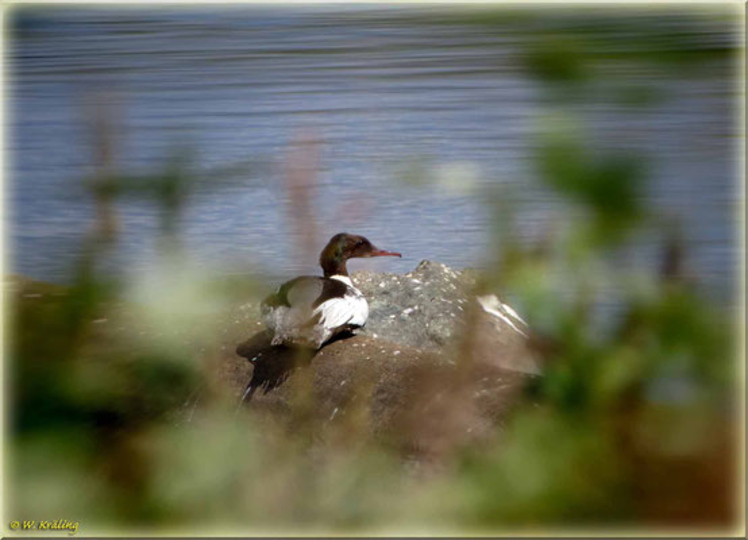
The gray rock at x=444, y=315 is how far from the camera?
2.96m, roughly.
